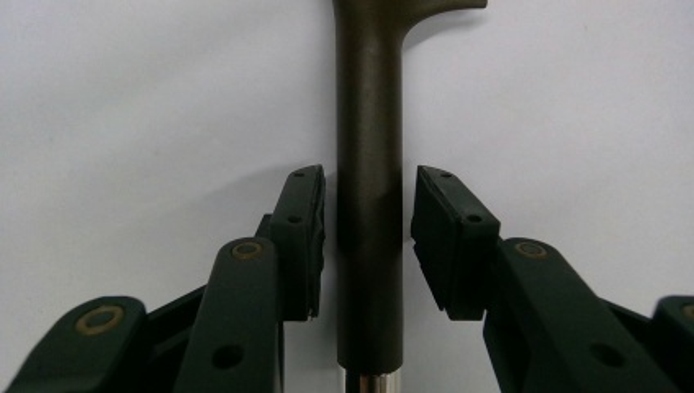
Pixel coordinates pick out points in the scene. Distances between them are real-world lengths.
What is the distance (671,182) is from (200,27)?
16.3cm

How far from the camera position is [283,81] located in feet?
0.363

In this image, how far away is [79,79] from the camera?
0.352 feet

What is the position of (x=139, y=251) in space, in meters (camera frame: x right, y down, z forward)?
(-0.065, 0.017, 0.111)

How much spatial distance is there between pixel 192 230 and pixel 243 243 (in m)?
0.051

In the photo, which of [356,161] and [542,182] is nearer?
[356,161]

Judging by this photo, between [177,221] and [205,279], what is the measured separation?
2.0cm

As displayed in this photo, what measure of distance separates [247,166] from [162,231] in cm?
3.4

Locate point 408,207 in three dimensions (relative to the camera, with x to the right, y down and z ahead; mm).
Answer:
(18, 3, 106)

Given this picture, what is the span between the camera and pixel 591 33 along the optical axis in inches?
4.53

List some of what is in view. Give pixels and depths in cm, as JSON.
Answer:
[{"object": "comb", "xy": [370, 164], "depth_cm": 9.0}, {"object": "table", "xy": [123, 99], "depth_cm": 10.8}]

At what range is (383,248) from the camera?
0.090m

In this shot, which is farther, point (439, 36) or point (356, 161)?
point (439, 36)

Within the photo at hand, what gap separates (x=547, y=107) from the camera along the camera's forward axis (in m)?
0.116

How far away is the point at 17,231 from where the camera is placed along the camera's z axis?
0.357 feet

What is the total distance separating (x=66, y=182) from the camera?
0.109 m

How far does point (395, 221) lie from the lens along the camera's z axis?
0.092m

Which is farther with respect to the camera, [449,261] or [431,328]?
[431,328]
